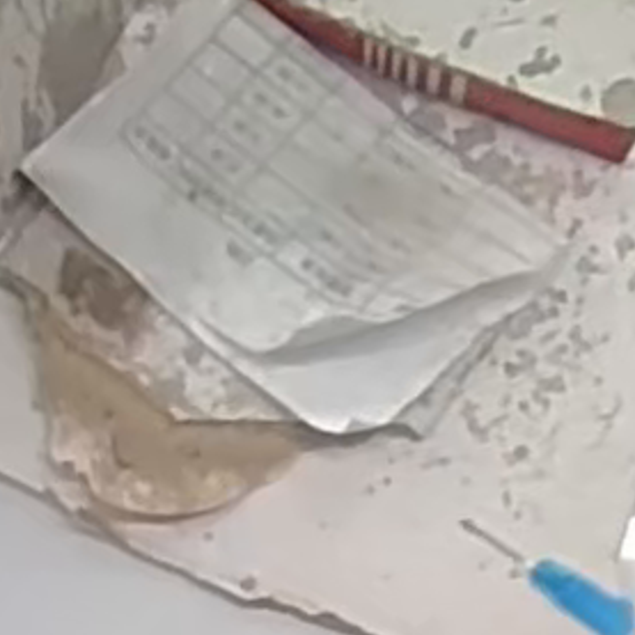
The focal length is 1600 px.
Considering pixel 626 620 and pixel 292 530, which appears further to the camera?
pixel 292 530

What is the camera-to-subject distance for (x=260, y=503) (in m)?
0.35

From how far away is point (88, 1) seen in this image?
37.3 cm

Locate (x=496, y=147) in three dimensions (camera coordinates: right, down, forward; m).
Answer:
(0.043, -0.041, 0.384)

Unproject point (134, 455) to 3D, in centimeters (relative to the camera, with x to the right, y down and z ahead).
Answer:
(-4.1, 3.0, 35.3)

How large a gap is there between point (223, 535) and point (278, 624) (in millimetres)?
22

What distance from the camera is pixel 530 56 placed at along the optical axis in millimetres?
394

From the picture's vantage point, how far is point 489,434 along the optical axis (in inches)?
14.24

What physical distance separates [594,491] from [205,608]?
89 millimetres

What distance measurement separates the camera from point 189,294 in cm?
36.4

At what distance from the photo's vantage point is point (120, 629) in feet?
1.13

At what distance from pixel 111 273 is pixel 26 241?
0.070 feet

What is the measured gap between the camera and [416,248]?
368 millimetres

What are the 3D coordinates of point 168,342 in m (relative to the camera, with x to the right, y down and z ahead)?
(-0.034, 0.006, 0.361)

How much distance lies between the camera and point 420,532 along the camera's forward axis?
1.161ft

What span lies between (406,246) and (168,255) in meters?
0.06

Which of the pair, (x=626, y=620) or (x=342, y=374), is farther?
(x=342, y=374)

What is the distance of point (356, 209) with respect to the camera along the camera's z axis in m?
0.37

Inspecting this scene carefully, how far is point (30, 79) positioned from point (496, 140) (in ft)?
0.37

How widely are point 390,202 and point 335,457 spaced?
6.1 cm
